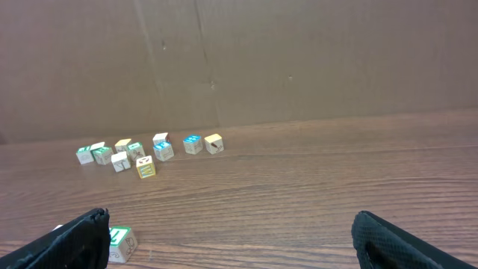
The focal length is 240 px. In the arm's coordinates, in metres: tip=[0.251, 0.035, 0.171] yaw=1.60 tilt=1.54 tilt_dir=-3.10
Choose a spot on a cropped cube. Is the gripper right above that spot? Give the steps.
Cropped cube: pixel (193, 143)
Spot straight below the gripper: below the image
Error right in the image ≈ -0.125 m
Error up in the image ≈ 0.395 m
Image right, in the arm's axes = (cos(yaw), sin(yaw)) = (cos(1.60), sin(1.60)) = (-0.029, 1.000)
Image up, in the arm's axes = (-sin(yaw), cos(yaw)) = (-1.000, -0.029)
Move = error right × image right + error up × image up = -0.125 × (-0.029, 1.000) + 0.395 × (-1.000, -0.029) = (-0.391, -0.136) m
New position = tip + move = (0.251, 0.035) + (-0.391, -0.136) = (-0.140, -0.101) m
Length of the move = √((-0.391)² + (-0.136)²) = 0.414 m
Lined up (within 0.02 m)? 0.414 ≥ 0.02, so no
